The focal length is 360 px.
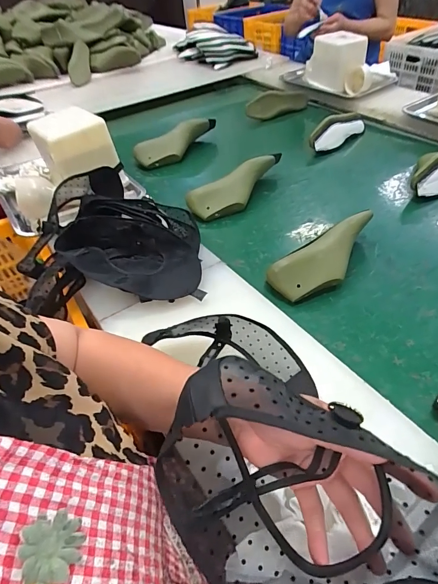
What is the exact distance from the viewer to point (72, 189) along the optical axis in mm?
764

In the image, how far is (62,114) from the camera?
867mm

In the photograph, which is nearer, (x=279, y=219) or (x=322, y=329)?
(x=322, y=329)

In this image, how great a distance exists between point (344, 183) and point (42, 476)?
3.304 ft

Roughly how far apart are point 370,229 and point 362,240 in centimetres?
5.7

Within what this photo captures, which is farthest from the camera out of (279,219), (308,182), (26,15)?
(26,15)

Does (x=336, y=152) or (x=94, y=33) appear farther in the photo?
(x=94, y=33)

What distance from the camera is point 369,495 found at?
0.902ft

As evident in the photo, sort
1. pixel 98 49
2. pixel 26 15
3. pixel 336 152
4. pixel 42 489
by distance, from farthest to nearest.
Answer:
1. pixel 26 15
2. pixel 98 49
3. pixel 336 152
4. pixel 42 489

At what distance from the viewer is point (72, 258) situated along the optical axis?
0.62m

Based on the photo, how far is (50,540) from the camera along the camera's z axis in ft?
0.69

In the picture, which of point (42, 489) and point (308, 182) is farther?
point (308, 182)

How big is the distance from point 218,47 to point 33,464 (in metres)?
2.08

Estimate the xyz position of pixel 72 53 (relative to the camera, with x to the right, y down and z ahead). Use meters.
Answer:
(-0.765, -1.250, 1.922)

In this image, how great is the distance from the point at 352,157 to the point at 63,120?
34.33 inches

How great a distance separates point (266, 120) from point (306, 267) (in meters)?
0.97

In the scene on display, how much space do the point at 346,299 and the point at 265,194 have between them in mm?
436

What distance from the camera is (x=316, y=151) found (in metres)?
1.10

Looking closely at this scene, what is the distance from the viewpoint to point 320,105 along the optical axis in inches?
54.17

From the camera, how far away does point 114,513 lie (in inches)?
9.74

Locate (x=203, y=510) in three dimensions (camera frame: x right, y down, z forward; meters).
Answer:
(-0.011, 0.169, 0.279)

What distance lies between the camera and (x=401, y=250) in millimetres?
747

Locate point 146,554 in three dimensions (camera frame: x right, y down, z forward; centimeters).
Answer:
(-5.0, 18.1, 25.1)
